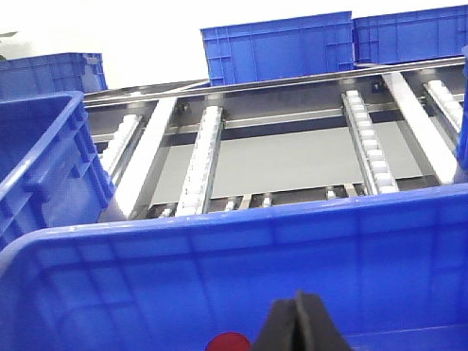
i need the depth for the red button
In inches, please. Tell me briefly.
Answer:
Somewhere near 15 inches.
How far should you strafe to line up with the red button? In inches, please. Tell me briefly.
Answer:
Approximately 2 inches left.
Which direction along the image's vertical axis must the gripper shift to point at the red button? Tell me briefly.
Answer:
Move the hand down.
